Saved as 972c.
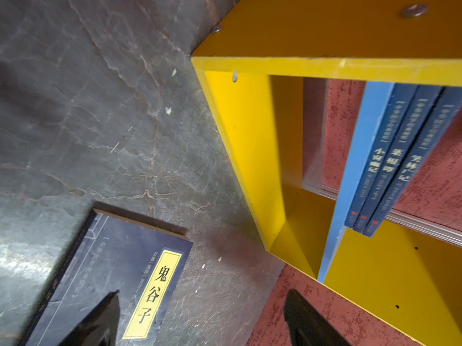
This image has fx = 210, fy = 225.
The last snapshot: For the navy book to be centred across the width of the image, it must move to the left.
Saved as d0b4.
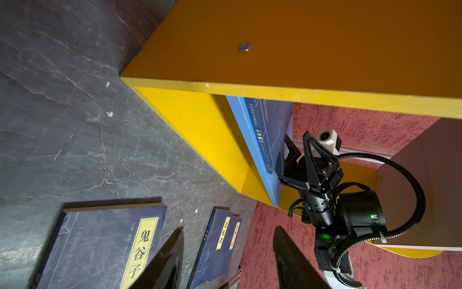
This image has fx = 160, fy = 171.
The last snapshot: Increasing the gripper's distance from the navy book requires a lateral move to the right.
